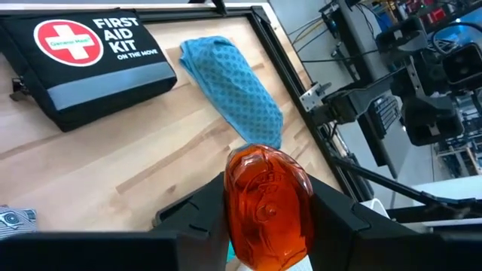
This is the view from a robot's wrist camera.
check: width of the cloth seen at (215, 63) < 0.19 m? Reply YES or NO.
YES

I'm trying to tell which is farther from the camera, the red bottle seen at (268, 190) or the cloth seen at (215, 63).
cloth

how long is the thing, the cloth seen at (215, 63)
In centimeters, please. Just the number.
29.7

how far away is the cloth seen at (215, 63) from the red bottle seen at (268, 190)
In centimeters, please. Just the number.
41.6

